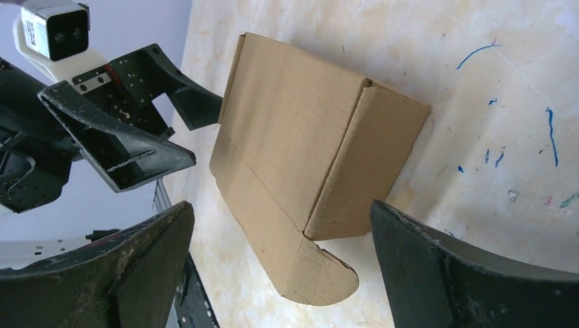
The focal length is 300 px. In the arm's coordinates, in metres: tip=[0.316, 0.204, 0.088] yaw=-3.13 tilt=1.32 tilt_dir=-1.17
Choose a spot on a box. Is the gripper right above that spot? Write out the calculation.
Box: at (320, 129)
Going straight down, the gripper lands at: (320, 209)
Gap right in the image ≈ 0.008 m
Gap up in the image ≈ 0.043 m
Image right, in the arm's axes = (cos(yaw), sin(yaw)) = (cos(-3.13), sin(-3.13)) = (-1.000, -0.012)
Image up, in the arm's axes = (-sin(yaw), cos(yaw)) = (0.012, -1.000)
Move = gap right × image right + gap up × image up = 0.008 × (-1.000, -0.012) + 0.043 × (0.012, -1.000) = (-0.007, -0.043) m
New position = tip + move = (0.316, 0.204) + (-0.007, -0.043) = (0.309, 0.161) m
Distance to move = √((-0.007)² + (-0.043)²) = 0.044 m
Lined up (within 0.02 m)? 0.044 ≥ 0.02, so no
